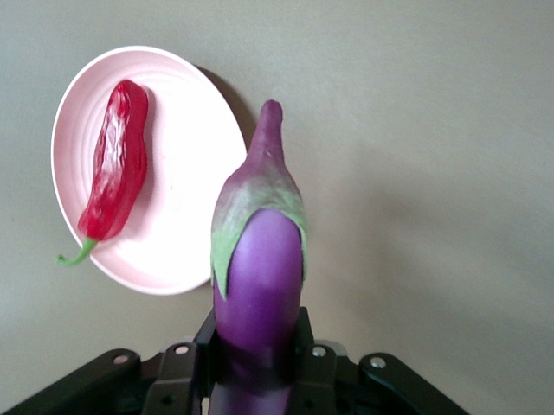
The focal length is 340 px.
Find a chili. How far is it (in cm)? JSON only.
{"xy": [113, 162], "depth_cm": 26.2}
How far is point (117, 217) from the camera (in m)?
0.279
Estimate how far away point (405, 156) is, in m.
0.222
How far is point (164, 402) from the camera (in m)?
0.084
